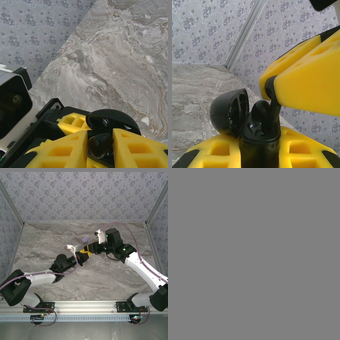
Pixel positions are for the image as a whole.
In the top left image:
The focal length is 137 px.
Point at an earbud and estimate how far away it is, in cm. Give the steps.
Location: (98, 146)
Endpoints: (91, 152), (110, 134)
Span in the image = sqrt((110 - 91)^2 + (152 - 134)^2) = 26 px
Physical span: about 1.6 cm
Distance from the camera = focal length * physical span / span in the image = 137 * 1.6 / 26 = 8.4 cm
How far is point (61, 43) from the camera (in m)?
0.728
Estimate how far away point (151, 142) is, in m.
0.070
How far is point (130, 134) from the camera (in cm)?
8.0
